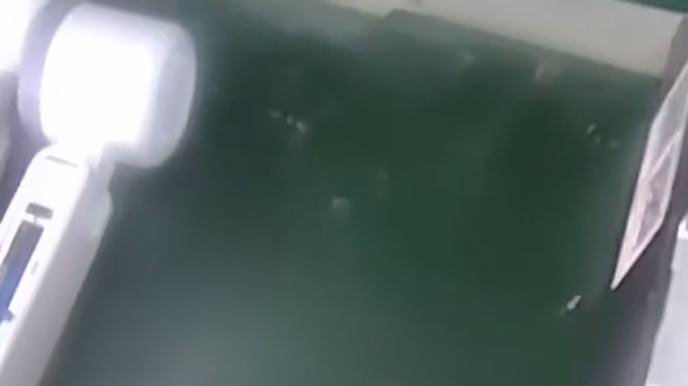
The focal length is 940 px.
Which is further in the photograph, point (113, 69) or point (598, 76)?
point (598, 76)

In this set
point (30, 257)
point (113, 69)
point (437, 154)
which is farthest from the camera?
point (437, 154)

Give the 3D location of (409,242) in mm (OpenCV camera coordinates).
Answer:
(26, 20, 380)

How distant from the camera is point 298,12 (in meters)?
0.409

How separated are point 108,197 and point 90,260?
0.082ft

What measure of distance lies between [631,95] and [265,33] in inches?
6.11

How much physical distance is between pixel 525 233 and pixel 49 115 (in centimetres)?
19.3

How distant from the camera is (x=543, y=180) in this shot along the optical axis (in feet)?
1.277

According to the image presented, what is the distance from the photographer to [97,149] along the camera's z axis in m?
0.349

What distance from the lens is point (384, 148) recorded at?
1.284ft

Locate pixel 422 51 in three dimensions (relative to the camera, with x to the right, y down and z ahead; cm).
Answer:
(3.4, -6.1, 40.4)

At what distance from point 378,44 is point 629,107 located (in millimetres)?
108

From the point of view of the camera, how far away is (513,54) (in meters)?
0.403

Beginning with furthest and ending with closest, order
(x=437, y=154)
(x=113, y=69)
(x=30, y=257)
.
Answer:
(x=437, y=154)
(x=113, y=69)
(x=30, y=257)

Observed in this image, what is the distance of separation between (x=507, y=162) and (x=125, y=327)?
168mm

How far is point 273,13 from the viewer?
40.8 centimetres

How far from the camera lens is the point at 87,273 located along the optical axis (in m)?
0.346

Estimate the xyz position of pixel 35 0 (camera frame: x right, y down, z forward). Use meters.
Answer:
(-0.119, -0.074, 0.358)

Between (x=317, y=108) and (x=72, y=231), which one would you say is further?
(x=317, y=108)

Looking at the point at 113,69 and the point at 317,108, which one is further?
the point at 317,108

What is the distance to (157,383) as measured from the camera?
0.342 m

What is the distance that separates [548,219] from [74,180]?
188mm

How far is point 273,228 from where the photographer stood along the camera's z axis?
0.371 meters
